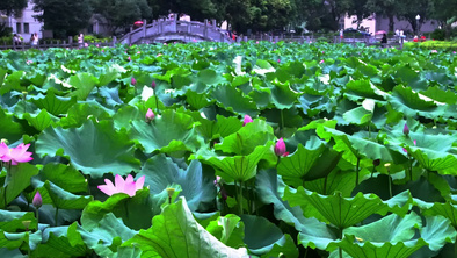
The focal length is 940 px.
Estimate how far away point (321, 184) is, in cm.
529.3
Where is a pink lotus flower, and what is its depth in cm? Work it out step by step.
Location: (122, 185)
Opposite edges: (98, 187), (144, 183)
Size in pixels = √((144 - 98)² + (187 - 183)²) = 46 px
True size ≈ 21.1 cm
Distance = focal length × true size / size in pixels = 940 × 21.1 / 46 = 431.2 cm
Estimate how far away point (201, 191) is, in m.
4.744
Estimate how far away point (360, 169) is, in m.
5.490
